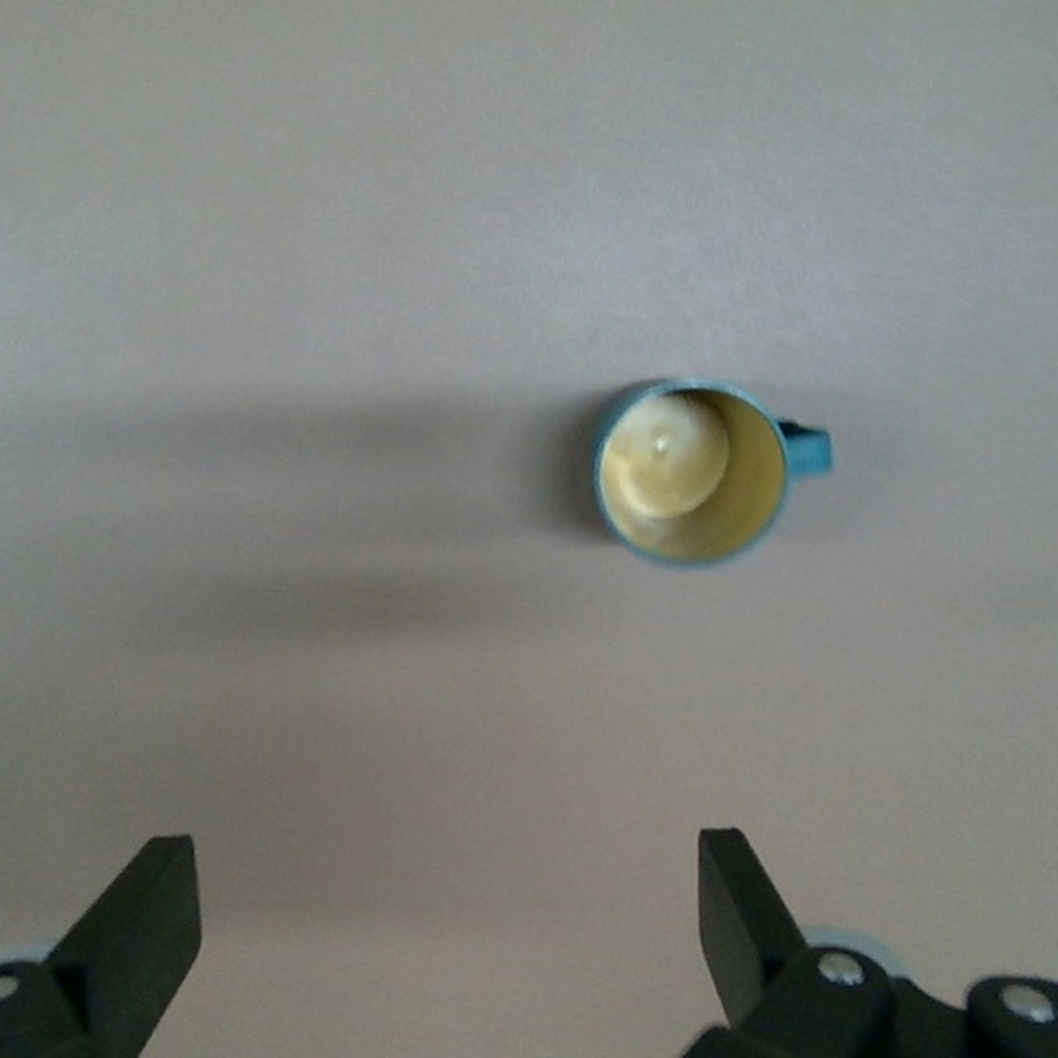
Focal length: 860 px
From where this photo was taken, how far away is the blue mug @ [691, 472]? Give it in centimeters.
around 45.5 centimetres
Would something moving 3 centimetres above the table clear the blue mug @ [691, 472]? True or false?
false
